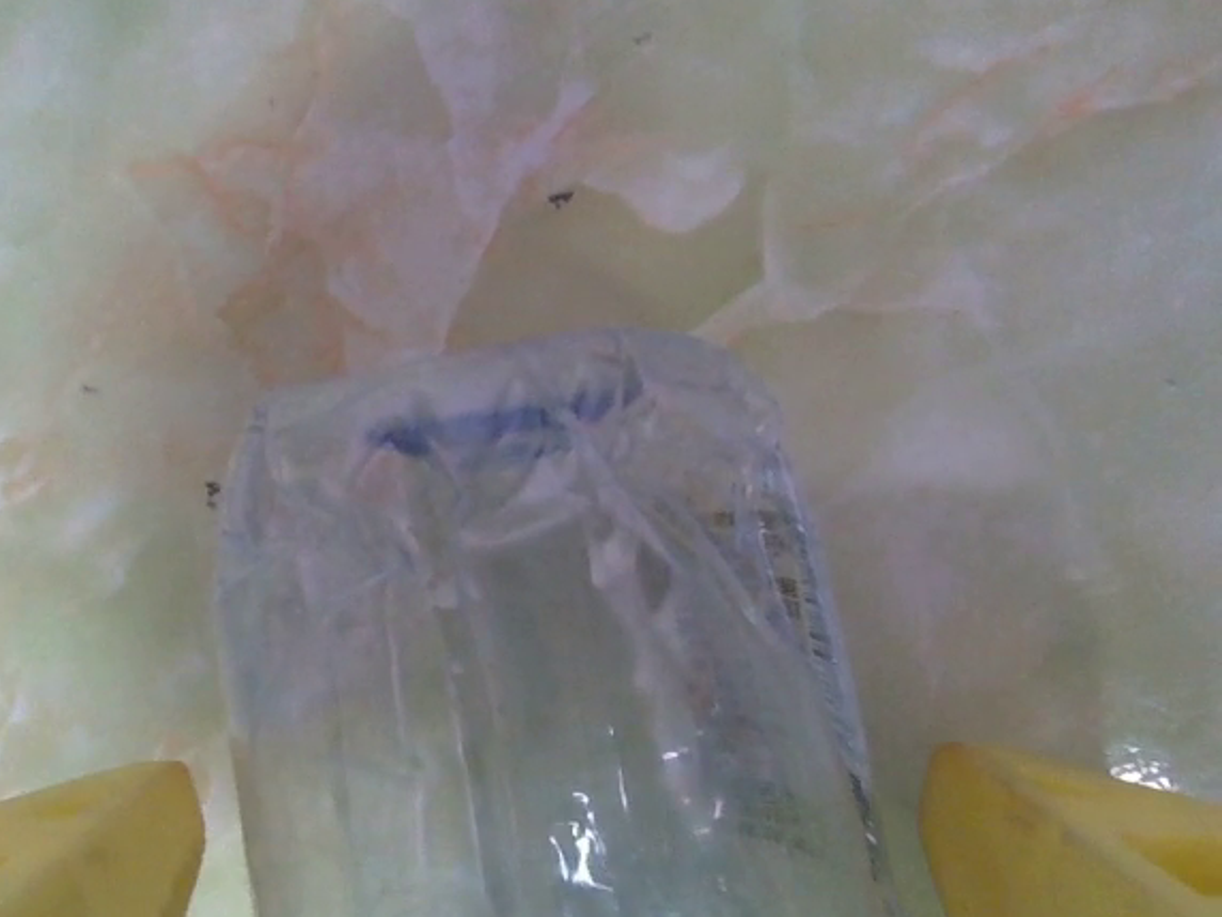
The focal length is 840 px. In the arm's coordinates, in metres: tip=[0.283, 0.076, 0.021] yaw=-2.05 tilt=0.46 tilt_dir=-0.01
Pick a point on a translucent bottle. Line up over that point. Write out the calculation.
Translucent bottle: at (550, 744)
Where the gripper would land: (560, 795)
Gap right in the image: about 0.002 m
Gap up in the image: about 0.010 m
Image right, in the arm's axes = (cos(yaw), sin(yaw)) = (cos(-2.05), sin(-2.05)) = (-0.461, -0.887)
Image up, in the arm's axes = (-sin(yaw), cos(yaw)) = (0.887, -0.461)
Move = gap right * image right + gap up * image up = 0.002 * (-0.461, -0.887) + 0.010 * (0.887, -0.461) = (0.008, -0.006) m
Target = tip + move = (0.283, 0.076) + (0.008, -0.006) = (0.291, 0.070) m
Length of the move = sqrt(0.008^2 + (-0.006)^2) = 0.010 m
Already lined up (within 0.02 m)? 0.010 < 0.02, so yes
